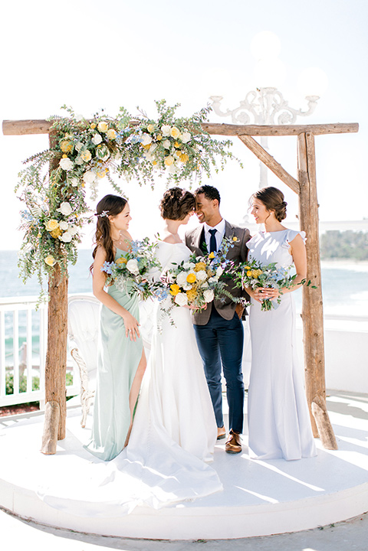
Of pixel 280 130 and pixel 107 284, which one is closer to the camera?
pixel 107 284

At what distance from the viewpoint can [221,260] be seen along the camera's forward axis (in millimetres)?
3818

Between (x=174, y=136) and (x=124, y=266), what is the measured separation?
100cm

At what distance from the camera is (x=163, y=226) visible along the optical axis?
3.76m

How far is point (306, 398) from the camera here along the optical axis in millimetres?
3914

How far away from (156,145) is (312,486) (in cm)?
242

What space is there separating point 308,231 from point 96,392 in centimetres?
195

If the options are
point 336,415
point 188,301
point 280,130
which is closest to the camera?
point 188,301

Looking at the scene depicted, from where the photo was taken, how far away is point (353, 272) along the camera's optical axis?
3700 centimetres

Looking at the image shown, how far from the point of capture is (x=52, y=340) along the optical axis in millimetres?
4062

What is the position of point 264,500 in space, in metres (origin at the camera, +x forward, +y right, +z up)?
(3.07, 0.43, -1.22)

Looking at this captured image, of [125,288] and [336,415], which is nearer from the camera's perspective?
[125,288]

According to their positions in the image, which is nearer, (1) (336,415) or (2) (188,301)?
(2) (188,301)

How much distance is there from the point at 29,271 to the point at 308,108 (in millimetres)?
4157

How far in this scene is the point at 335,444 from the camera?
3938 millimetres

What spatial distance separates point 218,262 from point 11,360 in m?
18.6

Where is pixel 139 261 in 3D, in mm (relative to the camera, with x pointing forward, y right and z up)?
(3545, -281, 89)

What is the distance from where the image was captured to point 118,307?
3.65 m

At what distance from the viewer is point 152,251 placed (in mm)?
3607

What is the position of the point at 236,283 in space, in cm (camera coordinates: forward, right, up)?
(388, 36, -6)

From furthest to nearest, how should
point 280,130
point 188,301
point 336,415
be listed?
point 336,415 → point 280,130 → point 188,301

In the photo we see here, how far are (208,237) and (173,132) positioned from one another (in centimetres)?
77

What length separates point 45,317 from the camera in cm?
593
